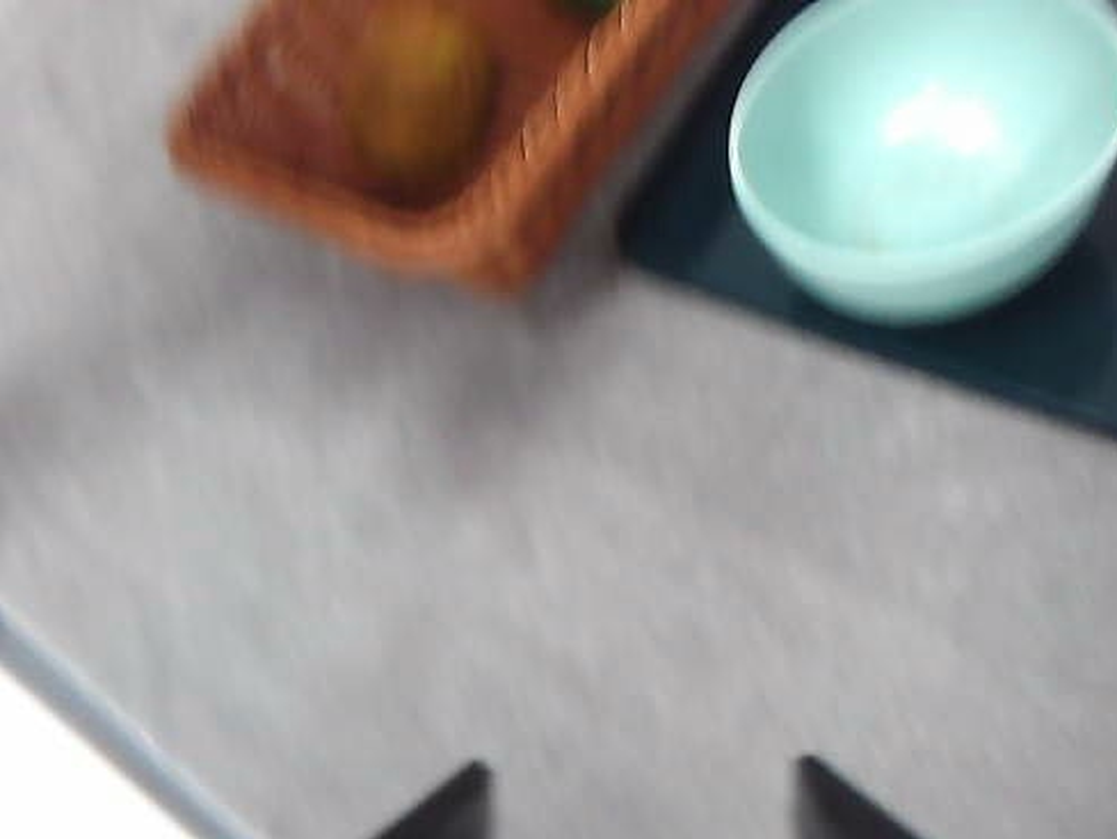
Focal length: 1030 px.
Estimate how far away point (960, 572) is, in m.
0.316
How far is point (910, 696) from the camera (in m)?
0.305
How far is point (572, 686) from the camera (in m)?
0.342
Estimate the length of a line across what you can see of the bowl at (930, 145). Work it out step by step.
Actual size ≈ 11.3 cm
Edges: (729, 163), (1115, 163)
Size in the image = 1115 − 729 = 386 px
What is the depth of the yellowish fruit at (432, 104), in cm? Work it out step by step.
Actual size ≈ 5.7 cm
Edges: (349, 80), (487, 120)
Size in the image = √((487 − 349)² + (120 − 80)²) = 144 px
Distance from the camera = focal length × actual size ÷ size in the image = 1030 × 5.7 ÷ 144 = 40.8 cm
